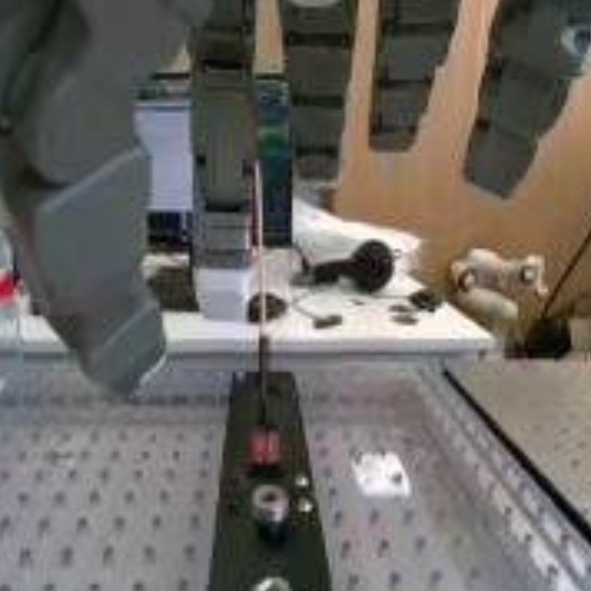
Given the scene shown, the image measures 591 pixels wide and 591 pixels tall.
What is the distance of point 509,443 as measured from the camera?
418 millimetres

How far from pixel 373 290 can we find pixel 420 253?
0.250m

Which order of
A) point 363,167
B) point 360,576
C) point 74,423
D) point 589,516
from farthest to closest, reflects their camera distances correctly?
point 363,167
point 74,423
point 589,516
point 360,576

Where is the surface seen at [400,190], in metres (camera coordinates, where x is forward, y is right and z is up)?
(2.744, 0.626, 0.470)

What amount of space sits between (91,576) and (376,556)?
17.2 centimetres

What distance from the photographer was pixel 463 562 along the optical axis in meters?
0.278

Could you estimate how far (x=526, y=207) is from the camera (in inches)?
115.29

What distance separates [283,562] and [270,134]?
0.983 metres

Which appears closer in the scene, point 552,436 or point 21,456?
point 21,456

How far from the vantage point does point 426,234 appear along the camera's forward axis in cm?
281.0

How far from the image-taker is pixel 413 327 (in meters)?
0.935

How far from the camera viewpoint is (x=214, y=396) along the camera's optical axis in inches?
18.14

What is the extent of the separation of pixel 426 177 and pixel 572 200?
3.392ft

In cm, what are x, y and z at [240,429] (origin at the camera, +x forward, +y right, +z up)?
(39.3, -4.8, -8.8)

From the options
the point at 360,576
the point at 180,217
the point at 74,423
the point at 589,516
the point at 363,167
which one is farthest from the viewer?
the point at 363,167

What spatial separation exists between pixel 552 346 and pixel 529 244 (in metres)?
0.531

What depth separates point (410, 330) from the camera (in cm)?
91.5

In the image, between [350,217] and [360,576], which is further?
[350,217]

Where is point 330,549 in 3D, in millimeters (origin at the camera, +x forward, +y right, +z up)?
(284, 22, -122)

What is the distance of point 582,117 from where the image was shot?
2869 millimetres

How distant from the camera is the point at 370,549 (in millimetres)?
286

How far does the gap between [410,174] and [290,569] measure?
2659 millimetres

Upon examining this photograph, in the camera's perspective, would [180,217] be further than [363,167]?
No
